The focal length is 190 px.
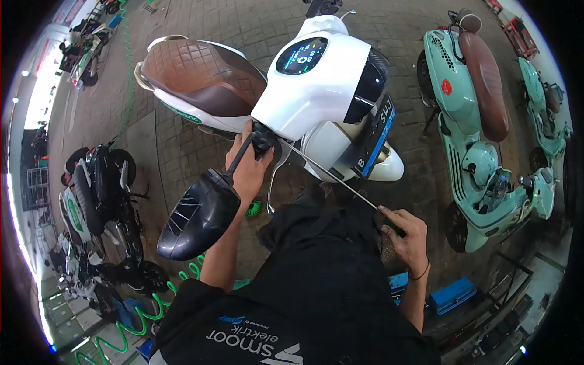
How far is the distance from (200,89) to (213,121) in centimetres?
20.1

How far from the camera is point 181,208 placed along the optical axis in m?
0.159

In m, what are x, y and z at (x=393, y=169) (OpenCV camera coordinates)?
(0.494, -0.055, 0.812)

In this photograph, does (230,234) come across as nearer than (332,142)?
Yes

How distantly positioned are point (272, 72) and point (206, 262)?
43.5 centimetres

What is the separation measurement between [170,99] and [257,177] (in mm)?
807

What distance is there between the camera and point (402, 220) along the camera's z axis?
32.3 cm

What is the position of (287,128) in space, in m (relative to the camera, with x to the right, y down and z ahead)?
(-0.006, -0.101, 0.355)

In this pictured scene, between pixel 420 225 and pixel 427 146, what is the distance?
1247mm

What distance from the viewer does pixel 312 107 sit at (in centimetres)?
33.3

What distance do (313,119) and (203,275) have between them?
391 millimetres

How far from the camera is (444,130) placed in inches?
34.57

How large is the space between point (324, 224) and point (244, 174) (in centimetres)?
21.3

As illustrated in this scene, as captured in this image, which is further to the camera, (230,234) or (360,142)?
(360,142)

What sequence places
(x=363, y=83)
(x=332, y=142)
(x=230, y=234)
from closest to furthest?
(x=363, y=83) → (x=230, y=234) → (x=332, y=142)

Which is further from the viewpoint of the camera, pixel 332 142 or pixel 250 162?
pixel 332 142

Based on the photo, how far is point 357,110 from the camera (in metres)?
0.312

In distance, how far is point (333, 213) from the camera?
0.425 m

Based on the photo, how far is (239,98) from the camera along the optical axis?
72.1 cm

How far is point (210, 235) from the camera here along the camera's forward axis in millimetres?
192

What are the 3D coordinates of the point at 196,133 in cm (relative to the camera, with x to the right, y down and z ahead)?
(-85.5, -43.1, 151.2)

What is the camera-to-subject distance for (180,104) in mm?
780

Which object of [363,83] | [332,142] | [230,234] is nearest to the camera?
[363,83]
